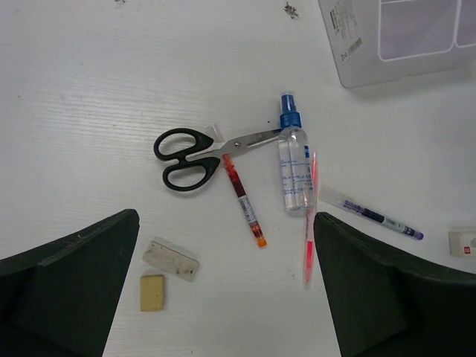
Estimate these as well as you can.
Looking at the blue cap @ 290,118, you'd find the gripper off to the left in this shot.
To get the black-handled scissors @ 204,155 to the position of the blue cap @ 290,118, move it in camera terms 3.6 inches right, 1.6 inches up and 0.5 inches forward.
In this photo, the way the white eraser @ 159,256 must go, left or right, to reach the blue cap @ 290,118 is right.
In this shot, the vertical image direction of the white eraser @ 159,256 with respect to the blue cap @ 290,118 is down.
